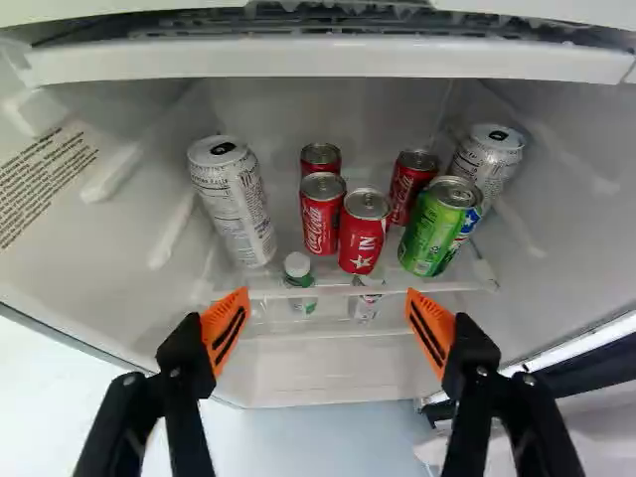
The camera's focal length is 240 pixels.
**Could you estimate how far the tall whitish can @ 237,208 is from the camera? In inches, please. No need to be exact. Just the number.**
9

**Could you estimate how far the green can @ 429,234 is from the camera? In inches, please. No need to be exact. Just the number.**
10

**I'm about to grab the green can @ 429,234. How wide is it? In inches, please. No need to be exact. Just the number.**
2

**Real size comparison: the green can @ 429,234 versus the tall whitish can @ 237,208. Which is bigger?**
tall whitish can

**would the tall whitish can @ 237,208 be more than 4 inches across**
no

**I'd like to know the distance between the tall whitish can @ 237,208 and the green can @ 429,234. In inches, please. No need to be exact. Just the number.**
8

